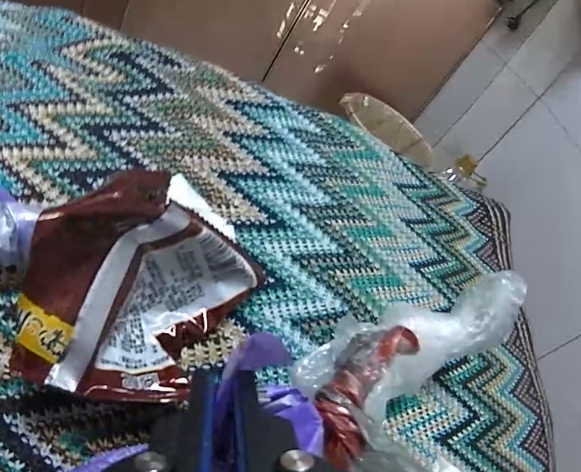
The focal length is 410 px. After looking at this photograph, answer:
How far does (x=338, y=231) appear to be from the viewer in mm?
275

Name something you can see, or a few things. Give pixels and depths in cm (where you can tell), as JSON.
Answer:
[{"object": "lined waste basket", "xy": [388, 129], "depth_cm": 108.3}, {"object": "brown snack bag", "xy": [122, 287], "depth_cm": 13.9}, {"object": "purple plastic bag", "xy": [290, 406]}]

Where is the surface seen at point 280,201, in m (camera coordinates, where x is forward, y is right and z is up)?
(0.263, -0.006, 0.022)

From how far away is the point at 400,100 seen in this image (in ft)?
3.787

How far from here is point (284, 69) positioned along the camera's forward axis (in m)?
1.113

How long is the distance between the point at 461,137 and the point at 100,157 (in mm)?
1018

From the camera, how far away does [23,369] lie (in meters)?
0.104

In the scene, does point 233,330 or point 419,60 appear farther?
point 419,60

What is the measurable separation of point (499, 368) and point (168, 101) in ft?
1.067

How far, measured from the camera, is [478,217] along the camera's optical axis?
0.408 metres

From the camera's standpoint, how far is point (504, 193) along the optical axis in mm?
932

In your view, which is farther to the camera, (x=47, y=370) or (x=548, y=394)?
(x=548, y=394)

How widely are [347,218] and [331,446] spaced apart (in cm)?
18.1

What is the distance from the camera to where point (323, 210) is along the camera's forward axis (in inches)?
10.98

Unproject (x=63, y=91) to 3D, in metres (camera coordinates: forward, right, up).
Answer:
(0.227, -0.145, 0.101)

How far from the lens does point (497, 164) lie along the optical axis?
987 mm

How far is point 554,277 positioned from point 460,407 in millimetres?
639

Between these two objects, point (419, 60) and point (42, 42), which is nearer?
point (42, 42)
